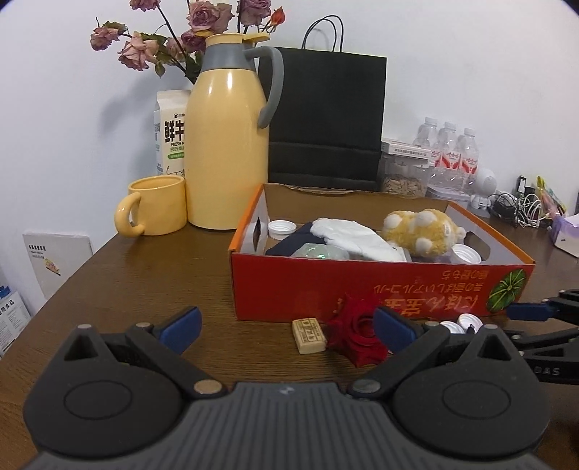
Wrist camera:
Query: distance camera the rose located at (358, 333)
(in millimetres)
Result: 189
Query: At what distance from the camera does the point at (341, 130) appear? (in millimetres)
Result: 495
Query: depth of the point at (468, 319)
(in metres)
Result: 0.223
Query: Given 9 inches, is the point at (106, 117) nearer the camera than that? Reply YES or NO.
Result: NO.
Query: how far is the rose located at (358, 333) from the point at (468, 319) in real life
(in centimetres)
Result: 13.6
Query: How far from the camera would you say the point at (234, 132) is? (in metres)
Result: 0.359
